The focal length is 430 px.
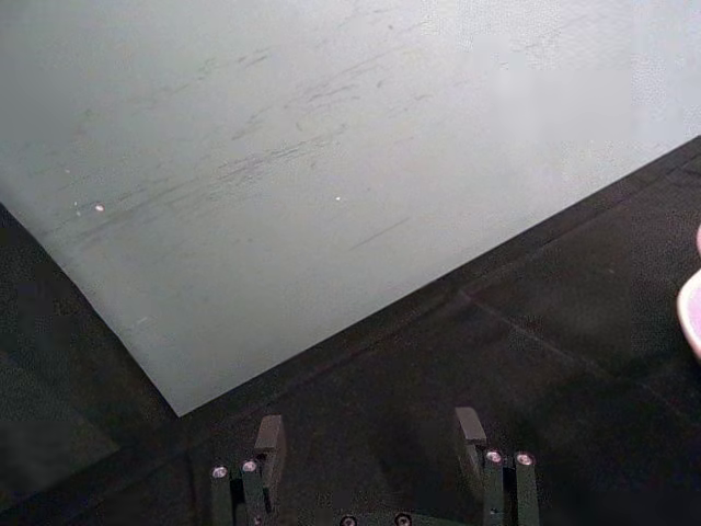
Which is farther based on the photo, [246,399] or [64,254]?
[64,254]

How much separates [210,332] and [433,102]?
530 millimetres

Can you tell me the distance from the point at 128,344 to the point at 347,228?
39.3cm

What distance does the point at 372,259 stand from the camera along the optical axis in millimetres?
769

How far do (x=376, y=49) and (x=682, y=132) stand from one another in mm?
758

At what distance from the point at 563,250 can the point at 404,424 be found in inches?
9.37

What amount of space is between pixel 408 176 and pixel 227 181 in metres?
0.301

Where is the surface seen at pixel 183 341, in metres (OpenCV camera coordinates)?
(-0.273, 0.137, 0.695)

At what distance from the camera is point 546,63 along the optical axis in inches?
30.55

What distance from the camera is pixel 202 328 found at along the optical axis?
699 millimetres

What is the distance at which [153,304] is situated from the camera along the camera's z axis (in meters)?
0.663

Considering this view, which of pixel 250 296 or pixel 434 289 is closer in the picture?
pixel 434 289

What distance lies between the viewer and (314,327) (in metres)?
0.768

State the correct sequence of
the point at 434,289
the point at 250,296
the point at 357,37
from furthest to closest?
the point at 250,296 → the point at 357,37 → the point at 434,289

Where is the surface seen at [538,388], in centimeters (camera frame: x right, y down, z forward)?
(13.5, 9.5, 31.0)

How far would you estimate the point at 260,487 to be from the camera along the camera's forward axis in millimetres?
150

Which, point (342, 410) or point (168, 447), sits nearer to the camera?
point (342, 410)

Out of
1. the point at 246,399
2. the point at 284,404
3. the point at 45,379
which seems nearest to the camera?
the point at 284,404

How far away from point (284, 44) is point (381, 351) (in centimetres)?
47.0

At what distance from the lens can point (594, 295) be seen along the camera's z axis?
0.366m

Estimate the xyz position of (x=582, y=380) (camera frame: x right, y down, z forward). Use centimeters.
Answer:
(16.5, 8.9, 30.6)

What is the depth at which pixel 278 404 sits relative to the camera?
0.374 metres

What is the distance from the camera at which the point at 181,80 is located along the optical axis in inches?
23.11
